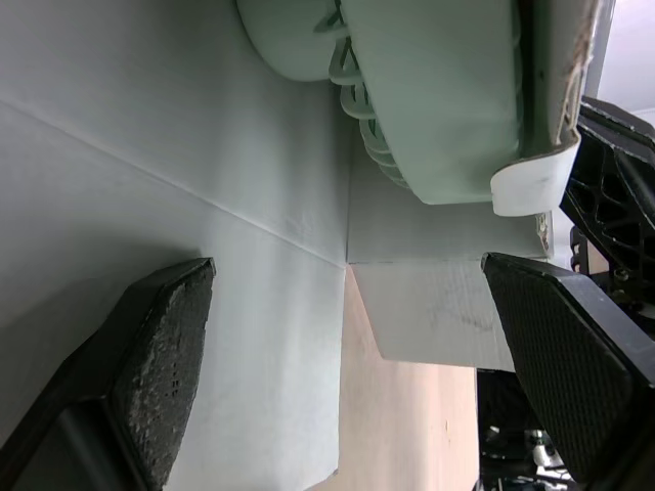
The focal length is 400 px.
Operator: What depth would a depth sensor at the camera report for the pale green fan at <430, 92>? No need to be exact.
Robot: Maybe 7 cm.
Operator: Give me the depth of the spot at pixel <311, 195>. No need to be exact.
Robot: 15 cm.
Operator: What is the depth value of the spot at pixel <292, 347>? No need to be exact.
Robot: Roughly 14 cm.
